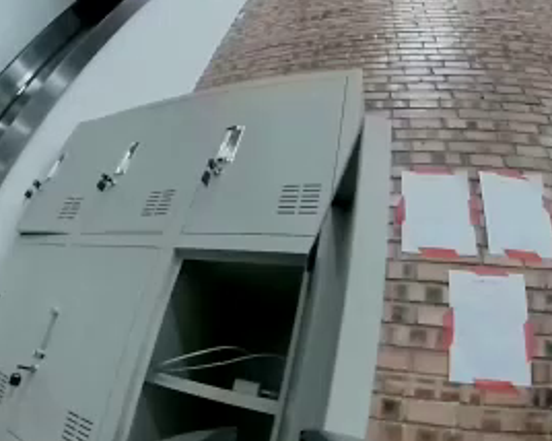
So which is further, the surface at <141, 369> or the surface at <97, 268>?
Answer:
The surface at <97, 268>
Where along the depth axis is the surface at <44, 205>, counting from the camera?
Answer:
79.2 centimeters
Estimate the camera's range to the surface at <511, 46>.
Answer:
126.1 centimeters
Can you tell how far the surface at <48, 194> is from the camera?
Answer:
81.6 centimeters
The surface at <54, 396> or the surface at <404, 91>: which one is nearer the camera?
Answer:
The surface at <54, 396>
